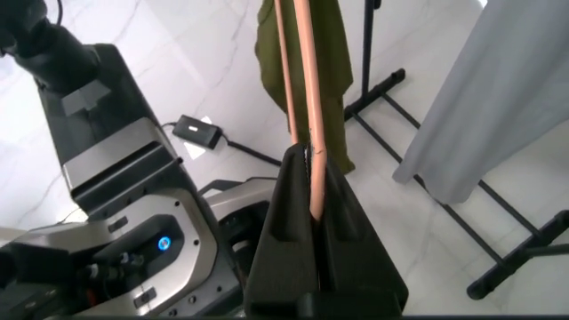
Looking through the camera, the surface at 225,120 is about 1.28 m away.
Looking through the camera, the surface at 39,116 is about 1.50 m away.
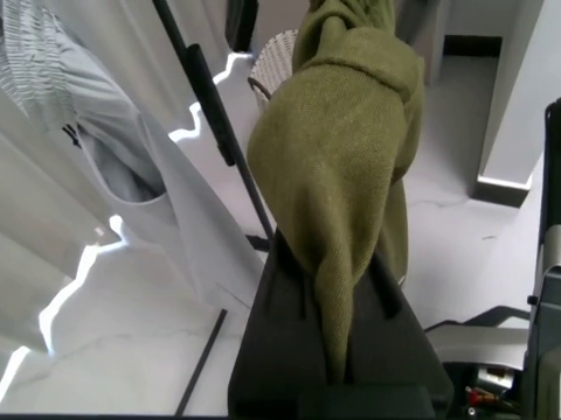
Looking through the camera, the surface at 455,124 is about 1.45 m away.
Looking through the camera, the surface at 210,379 is about 1.09 m away.
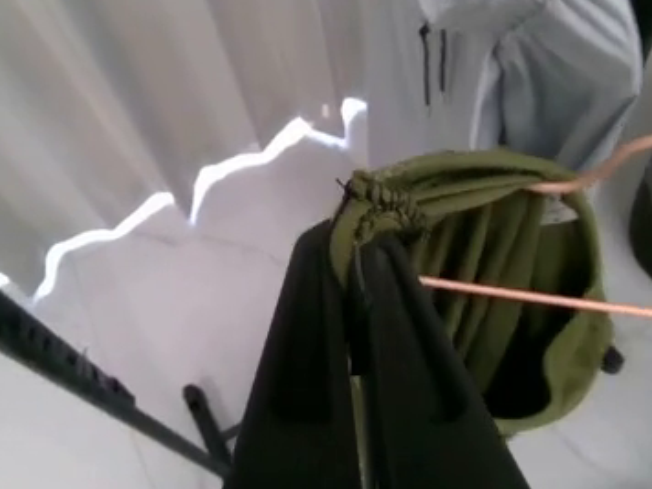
Looking through the camera, the surface at 215,308 is about 1.33 m away.
Looking through the camera, the surface at 6,193 is about 1.24 m away.
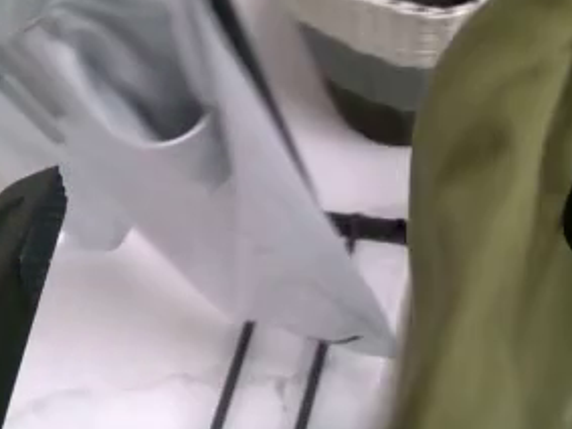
Looking through the camera, the surface at 366,395 is about 1.10 m away.
Looking through the camera, the surface at 61,415 is about 1.23 m away.
